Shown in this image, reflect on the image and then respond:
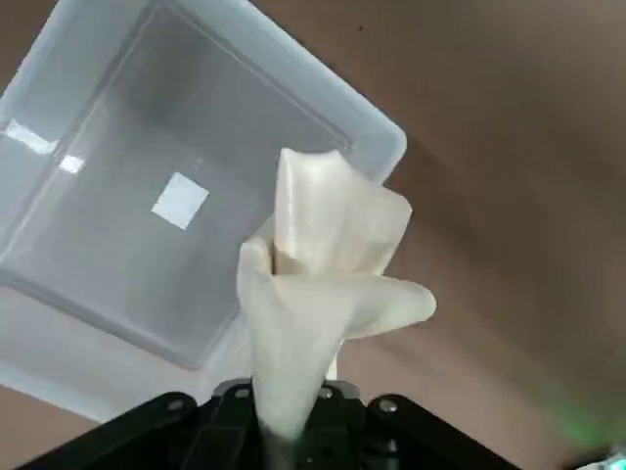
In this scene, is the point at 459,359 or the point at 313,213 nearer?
the point at 313,213

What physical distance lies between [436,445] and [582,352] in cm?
56.8

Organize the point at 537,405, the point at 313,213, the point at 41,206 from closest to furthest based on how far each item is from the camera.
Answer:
1. the point at 313,213
2. the point at 41,206
3. the point at 537,405

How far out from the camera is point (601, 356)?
533 millimetres

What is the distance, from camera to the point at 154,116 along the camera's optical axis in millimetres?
345

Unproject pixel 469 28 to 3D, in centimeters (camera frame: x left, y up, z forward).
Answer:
(-15.7, 21.3, 37.9)

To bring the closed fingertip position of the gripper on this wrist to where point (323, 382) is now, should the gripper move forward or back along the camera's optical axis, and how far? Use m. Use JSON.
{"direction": "back", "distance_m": 0.038}

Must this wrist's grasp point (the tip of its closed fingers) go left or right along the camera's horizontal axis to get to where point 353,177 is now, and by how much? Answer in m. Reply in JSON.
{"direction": "right", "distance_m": 0.025}

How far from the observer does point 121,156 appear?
0.348 metres

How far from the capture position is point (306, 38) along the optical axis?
35.3cm

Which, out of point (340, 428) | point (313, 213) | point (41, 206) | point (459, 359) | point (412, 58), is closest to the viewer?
point (340, 428)

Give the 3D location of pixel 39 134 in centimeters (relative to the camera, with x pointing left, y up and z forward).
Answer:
(21.1, 8.1, 28.9)

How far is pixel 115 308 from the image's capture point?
0.381 metres

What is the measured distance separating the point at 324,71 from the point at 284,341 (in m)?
0.215

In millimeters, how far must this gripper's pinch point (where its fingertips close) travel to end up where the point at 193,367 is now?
297

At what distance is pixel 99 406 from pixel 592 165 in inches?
22.44

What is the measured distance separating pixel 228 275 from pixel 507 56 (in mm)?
371

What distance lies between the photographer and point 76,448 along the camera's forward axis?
0.086 meters

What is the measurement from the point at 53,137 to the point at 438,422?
0.353 meters

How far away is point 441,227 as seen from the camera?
0.430 m

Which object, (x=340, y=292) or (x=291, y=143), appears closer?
(x=340, y=292)

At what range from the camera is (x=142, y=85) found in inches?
13.27

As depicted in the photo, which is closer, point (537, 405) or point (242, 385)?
point (242, 385)

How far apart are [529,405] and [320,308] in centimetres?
54.3

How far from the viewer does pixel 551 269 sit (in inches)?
18.77

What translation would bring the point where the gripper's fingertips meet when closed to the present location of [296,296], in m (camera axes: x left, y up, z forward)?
(-0.002, 0.032, -0.029)

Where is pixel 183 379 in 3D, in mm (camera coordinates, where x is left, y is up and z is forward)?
(136, -144, 391)
